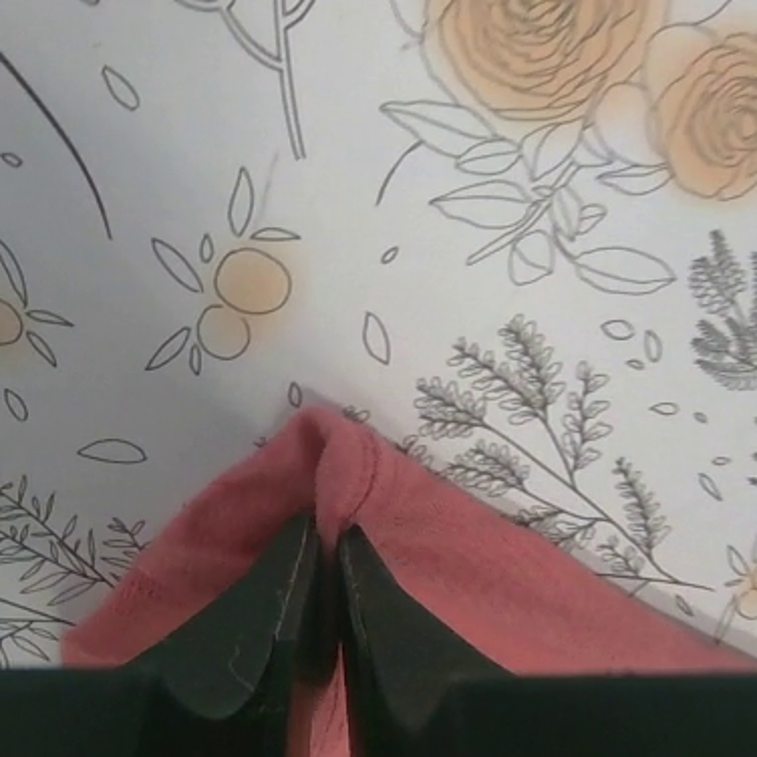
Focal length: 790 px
fingertip distance (the cloth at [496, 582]): 1.5 inches
